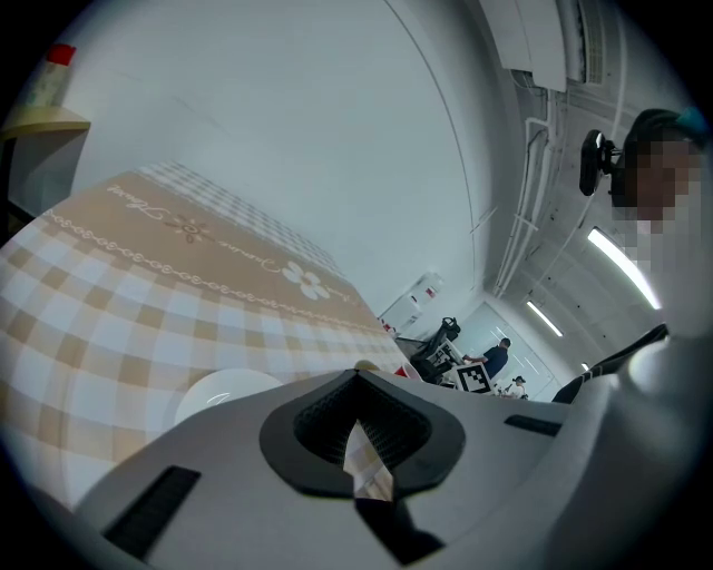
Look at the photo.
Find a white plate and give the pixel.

x=222, y=395

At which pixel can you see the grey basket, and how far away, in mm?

Not in the image

